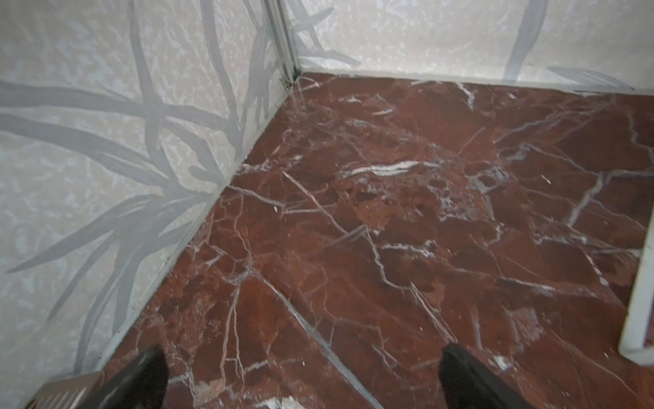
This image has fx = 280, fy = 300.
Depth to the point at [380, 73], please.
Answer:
505 millimeters
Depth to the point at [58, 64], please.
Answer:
255 millimeters
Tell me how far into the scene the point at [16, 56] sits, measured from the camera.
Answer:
228 millimeters
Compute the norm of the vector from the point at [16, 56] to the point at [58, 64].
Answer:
30 millimeters
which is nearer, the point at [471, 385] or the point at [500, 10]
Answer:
the point at [471, 385]
